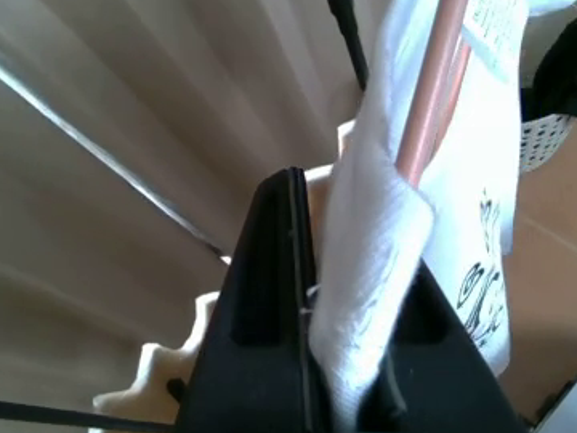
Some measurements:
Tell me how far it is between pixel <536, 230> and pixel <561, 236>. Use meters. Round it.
around 0.06 m
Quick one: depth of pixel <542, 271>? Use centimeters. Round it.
around 126 cm
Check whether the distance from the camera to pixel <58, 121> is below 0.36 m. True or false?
false
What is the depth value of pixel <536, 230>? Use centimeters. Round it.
around 130 cm
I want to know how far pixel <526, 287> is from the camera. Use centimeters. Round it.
around 125 cm
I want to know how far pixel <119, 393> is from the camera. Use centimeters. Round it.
around 143 cm
